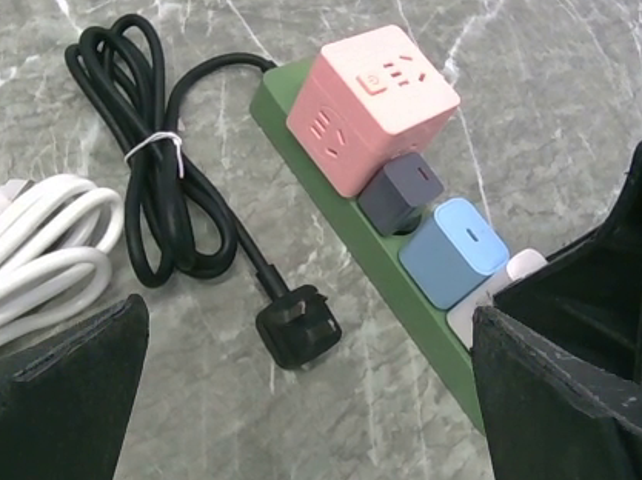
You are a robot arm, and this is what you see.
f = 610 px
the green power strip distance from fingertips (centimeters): 19
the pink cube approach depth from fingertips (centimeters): 16
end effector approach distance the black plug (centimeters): 8
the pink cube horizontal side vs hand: right
